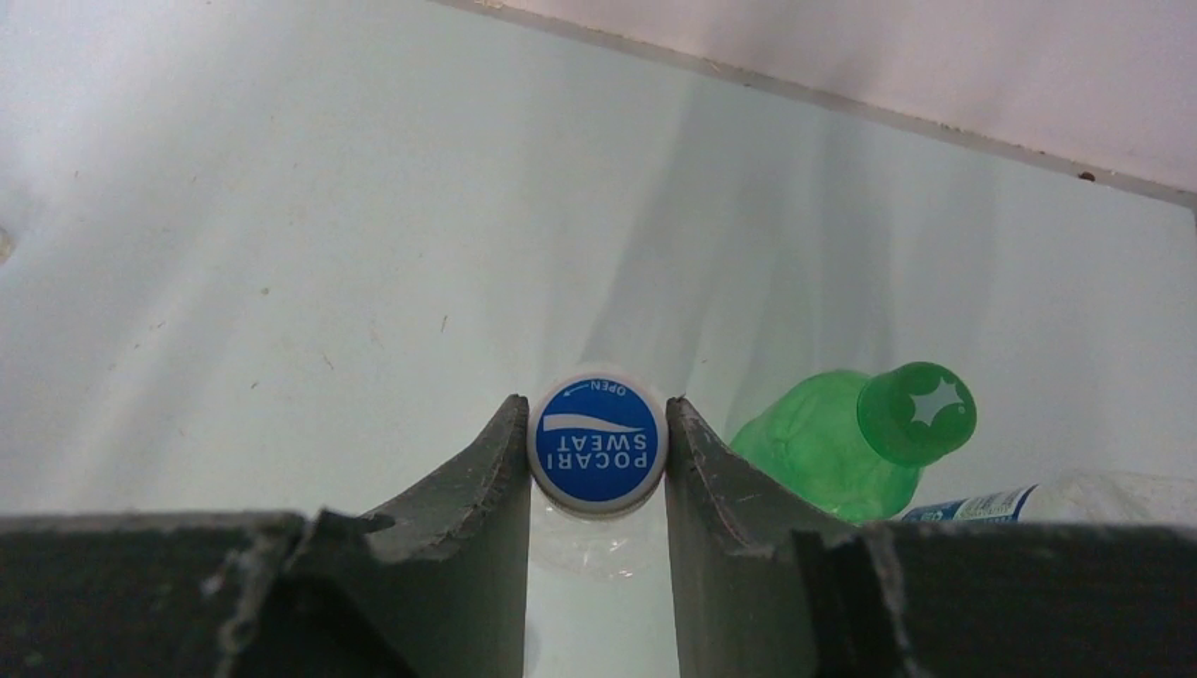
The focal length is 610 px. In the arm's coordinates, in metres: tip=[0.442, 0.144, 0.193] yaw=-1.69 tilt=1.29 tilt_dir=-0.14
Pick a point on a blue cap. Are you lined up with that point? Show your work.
Blue cap: pixel (596, 427)
Spot straight below the gripper: (600, 412)
Offset right in the image: about -0.003 m
Offset up in the image: about -0.011 m
Image right, in the arm's axes = (cos(yaw), sin(yaw)) = (cos(-1.69), sin(-1.69)) = (-0.119, -0.993)
Image up, in the arm's axes = (-sin(yaw), cos(yaw)) = (0.993, -0.119)
Move = offset right * image right + offset up * image up = -0.003 * (-0.119, -0.993) + (-0.011) * (0.993, -0.119) = (-0.011, 0.004) m
Target = tip + move = (0.442, 0.144) + (-0.011, 0.004) = (0.431, 0.148) m
Length of the move = sqrt((-0.011)^2 + 0.004^2) = 0.012 m
Lined up (within 0.02 m)? 0.012 < 0.02, so yes
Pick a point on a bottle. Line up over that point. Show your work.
Bottle: pixel (846, 438)
Spot straight below the gripper: (600, 412)
Offset right in the image: about 0.088 m
Offset up in the image: about 0.008 m (measured parallel to the ground, though from here the point appears below the landing spot)
Image right, in the arm's axes = (cos(yaw), sin(yaw)) = (cos(-1.69), sin(-1.69)) = (-0.119, -0.993)
Image up, in the arm's axes = (-sin(yaw), cos(yaw)) = (0.993, -0.119)
Move = offset right * image right + offset up * image up = 0.088 * (-0.119, -0.993) + 0.008 * (0.993, -0.119) = (-0.003, -0.088) m
Target = tip + move = (0.442, 0.144) + (-0.003, -0.088) = (0.439, 0.056) m
Length of the move = sqrt((-0.003)^2 + (-0.088)^2) = 0.088 m
Already lined up (within 0.02 m)? 0.088 >= 0.02, so no
